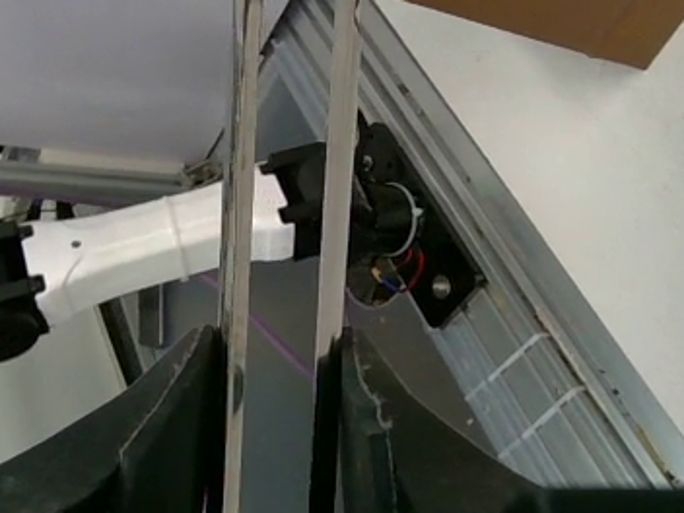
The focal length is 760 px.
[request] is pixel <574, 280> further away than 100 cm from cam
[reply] No.
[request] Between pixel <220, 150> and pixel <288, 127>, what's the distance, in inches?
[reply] approx 5.3 in
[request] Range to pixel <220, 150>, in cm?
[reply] 94.4 cm.
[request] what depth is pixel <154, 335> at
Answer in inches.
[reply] 42.3 in, roughly.
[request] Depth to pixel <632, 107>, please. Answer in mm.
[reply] Close to 530 mm.
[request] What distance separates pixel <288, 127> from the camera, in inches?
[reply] Pixel <288, 127> sits about 33.3 in away.
